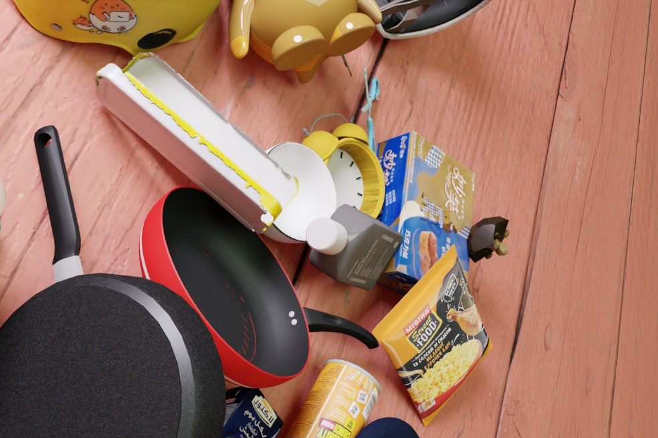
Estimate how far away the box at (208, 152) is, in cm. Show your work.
Opposite edges: (106, 64), (279, 215)
Physical size across the line of sight ≈ 22.0 cm
Apparent size = √((279 - 106)² + (215 - 64)²) = 230 px
Focal length ≈ 620 px
Depth = focal length · physical size / apparent size = 620 · 22.0 / 230 = 59.3 cm
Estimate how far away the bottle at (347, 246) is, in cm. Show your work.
Opposite edges: (311, 223), (385, 269)
Physical size across the line of sight ≈ 10.1 cm
Apparent size = √((385 - 311)² + (269 - 223)²) = 87 px
Depth = focal length · physical size / apparent size = 620 · 10.1 / 87 = 72.0 cm
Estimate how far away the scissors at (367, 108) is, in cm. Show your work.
Opposite edges: (365, 68), (375, 154)
Physical size across the line of sight ≈ 11.8 cm
Apparent size = √((375 - 365)² + (154 - 68)²) = 87 px
Depth = focal length · physical size / apparent size = 620 · 11.8 / 87 = 84.1 cm
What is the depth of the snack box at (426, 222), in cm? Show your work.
Opposite edges: (404, 133), (405, 292)
Physical size across the line of sight ≈ 22.6 cm
Apparent size = √((405 - 404)² + (292 - 133)²) = 159 px
Depth = focal length · physical size / apparent size = 620 · 22.6 / 159 = 88.1 cm
